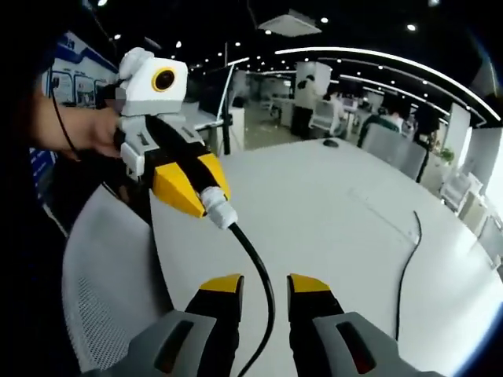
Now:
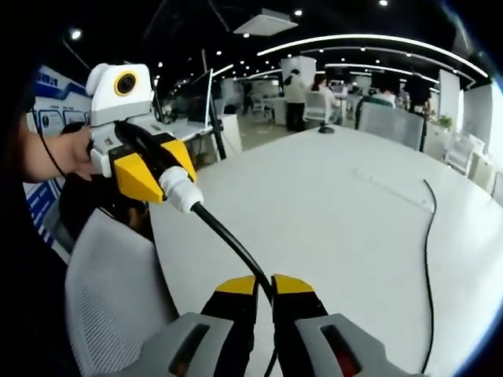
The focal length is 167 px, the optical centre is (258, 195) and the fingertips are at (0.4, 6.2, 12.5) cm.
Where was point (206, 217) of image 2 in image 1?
[240, 235]
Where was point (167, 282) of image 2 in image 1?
[162, 267]
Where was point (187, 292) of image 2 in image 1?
[182, 281]
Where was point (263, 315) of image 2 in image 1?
[249, 313]
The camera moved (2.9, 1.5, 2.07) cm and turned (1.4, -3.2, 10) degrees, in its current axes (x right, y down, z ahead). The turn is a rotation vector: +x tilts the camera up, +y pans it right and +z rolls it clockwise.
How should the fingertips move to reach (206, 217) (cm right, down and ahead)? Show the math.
Match in image 1: (240, 235)
Lens distortion: small
Without the rotation = (240, 235) rotated by (-1.4, 3.2, -10) degrees = (257, 241)
Parallax in x = 257 - 206 = 51 px
Pixels from centre = 257 - 258 = -1 px
Depth = (focal length · move right - pixels from centre · move ahead) / parallax = (167 · 2.9 - (-1) · 2.07) / 51 = (484.3 - (-2.07)) / 51 = 486.37 / 51 = 9.5 cm
Right of the camera = (x - centre x) · depth / focal length = (206 - 258) · 9.5 / 167 = -3.0 cm
Down from the camera = (y - centre y) · depth / focal length = (217 - 195) · 9.5 / 167 = 1.3 cm
Offset = (right, down, depth) - fingertips = (-3.0, 1.3, 9.5) - (0.4, 6.2, 12.5) = (-3.4, -4.9, -3.0) cm
Between the fingers? no
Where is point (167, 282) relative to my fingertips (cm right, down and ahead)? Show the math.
Match in image 1: (162, 267)
Lens distortion: too large to triangulate
Depth by eye ≈ 25.1 cm
Right of the camera ≈ -17.3 cm
Down from the camera ≈ 16.6 cm
Offset = (right, down, depth) - fingertips = (-17.3, 16.6, 25.1) - (0.4, 6.2, 12.5) = (-17.7, 10.4, 12.6) cm
Between the fingers? no
